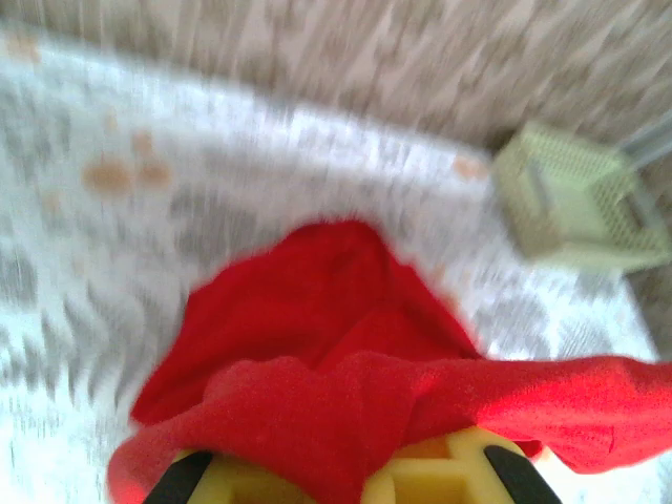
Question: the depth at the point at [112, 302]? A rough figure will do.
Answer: 34 cm

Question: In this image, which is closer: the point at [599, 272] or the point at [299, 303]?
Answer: the point at [299, 303]

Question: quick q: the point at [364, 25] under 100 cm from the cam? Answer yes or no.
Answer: yes

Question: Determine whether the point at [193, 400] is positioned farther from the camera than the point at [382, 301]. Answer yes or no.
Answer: no

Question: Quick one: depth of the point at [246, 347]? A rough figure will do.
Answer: 36 cm

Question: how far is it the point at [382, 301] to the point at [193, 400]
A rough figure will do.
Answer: 23 cm

